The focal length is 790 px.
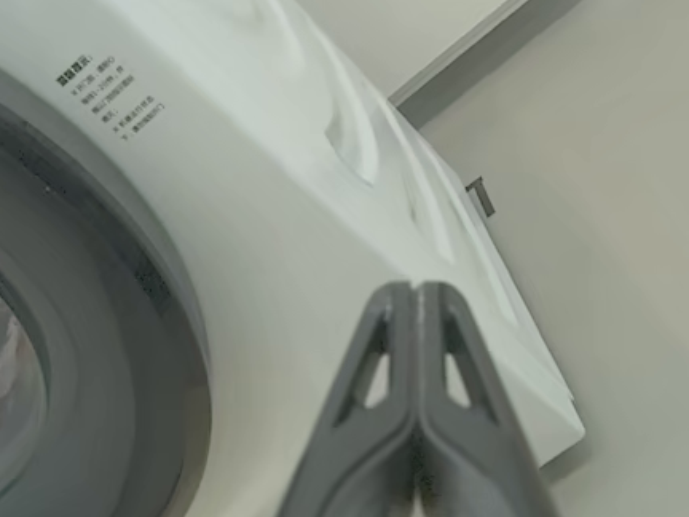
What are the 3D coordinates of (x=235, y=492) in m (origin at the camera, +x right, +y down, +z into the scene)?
(-0.080, 0.170, 0.564)

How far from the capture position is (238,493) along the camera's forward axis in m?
0.566

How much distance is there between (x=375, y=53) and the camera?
1.071 metres

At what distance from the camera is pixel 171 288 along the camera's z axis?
43.2cm

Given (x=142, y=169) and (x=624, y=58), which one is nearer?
(x=142, y=169)

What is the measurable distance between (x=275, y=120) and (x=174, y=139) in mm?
73

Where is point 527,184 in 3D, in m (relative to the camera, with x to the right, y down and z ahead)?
(0.217, -0.089, 0.921)

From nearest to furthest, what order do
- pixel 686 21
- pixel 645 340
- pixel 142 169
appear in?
pixel 142 169 → pixel 645 340 → pixel 686 21

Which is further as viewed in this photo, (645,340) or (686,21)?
(686,21)

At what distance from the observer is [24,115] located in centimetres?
38.6

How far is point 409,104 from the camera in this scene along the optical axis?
1.187m

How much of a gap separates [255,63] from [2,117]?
202 mm

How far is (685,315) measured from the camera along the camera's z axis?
0.642 m

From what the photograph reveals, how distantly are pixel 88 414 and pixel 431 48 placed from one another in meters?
0.757

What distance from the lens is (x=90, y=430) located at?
0.488m

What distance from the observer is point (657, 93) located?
2.801ft

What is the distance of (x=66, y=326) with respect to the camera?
0.453 meters

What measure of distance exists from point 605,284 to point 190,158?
45.4cm

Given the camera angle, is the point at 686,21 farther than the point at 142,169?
Yes

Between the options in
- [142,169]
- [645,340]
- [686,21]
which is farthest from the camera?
[686,21]

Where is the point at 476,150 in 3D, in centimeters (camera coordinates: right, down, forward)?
(17.8, -14.7, 105.3)

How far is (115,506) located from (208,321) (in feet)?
0.462

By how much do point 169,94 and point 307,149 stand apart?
10.6 centimetres
